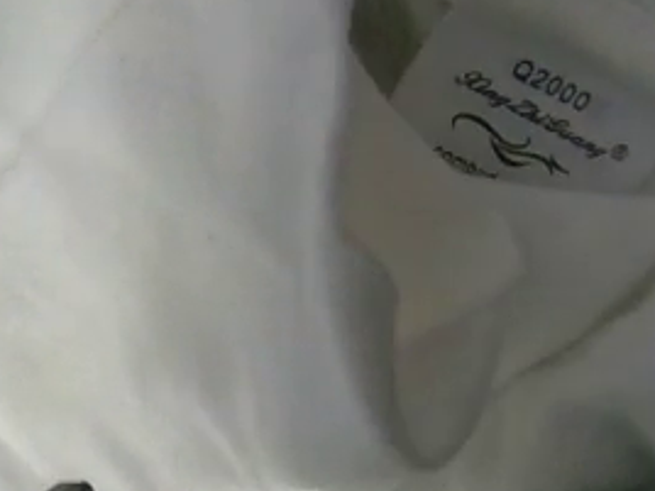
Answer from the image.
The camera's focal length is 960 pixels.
Query: Which way should a virtual pan shift the view, right or left, so that the cloth seen at <45, 54> drifts toward the centre?
A. left
B. right
Result: A.
Query: Which way should the gripper drift, right or left, to steer clear of the small label seen at <512, 108>?
A. right
B. left
Result: B.
